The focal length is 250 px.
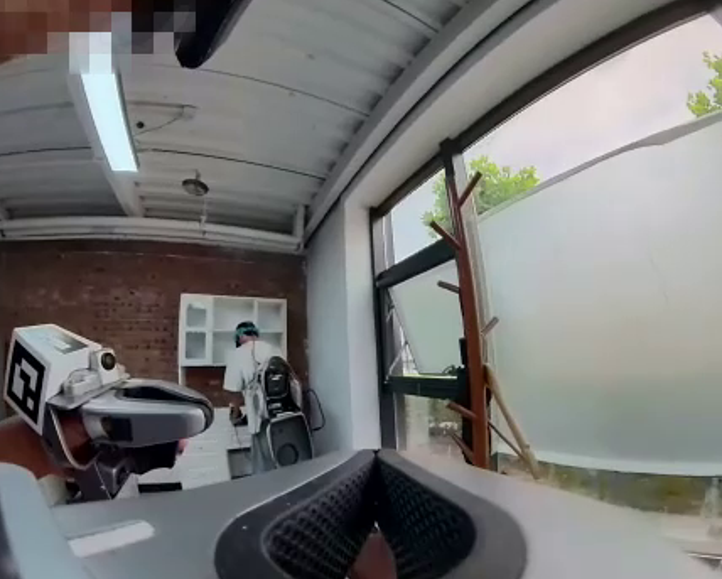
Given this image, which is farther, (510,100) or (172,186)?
(172,186)

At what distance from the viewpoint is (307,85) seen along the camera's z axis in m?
1.367

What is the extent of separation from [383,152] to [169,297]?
2.346 metres

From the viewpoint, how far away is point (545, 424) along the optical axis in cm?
87.4

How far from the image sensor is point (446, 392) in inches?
53.21

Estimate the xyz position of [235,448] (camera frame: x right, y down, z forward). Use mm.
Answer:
(-996, 1194, 1656)

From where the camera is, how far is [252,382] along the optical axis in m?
1.628

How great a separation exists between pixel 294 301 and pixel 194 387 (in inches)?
52.52

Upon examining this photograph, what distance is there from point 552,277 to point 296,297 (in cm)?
244.4

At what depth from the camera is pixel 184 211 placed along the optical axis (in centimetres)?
243.6

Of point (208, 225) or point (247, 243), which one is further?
point (247, 243)

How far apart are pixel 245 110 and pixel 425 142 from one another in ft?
3.913

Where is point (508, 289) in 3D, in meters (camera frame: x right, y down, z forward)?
(0.718, -0.013, 1.136)

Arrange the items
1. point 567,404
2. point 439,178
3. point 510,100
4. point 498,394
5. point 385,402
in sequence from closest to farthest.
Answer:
1. point 498,394
2. point 567,404
3. point 510,100
4. point 439,178
5. point 385,402

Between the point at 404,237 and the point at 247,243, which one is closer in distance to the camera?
the point at 404,237

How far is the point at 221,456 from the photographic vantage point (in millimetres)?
1604

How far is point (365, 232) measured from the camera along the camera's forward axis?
2151 millimetres

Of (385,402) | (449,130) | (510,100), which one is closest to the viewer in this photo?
(510,100)

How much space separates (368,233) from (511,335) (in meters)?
1.429

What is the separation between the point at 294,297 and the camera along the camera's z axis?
2.816 meters

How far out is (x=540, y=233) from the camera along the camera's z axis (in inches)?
39.27

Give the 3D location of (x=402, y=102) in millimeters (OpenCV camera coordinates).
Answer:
(218, -1079, 1308)

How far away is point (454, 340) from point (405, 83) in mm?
1515
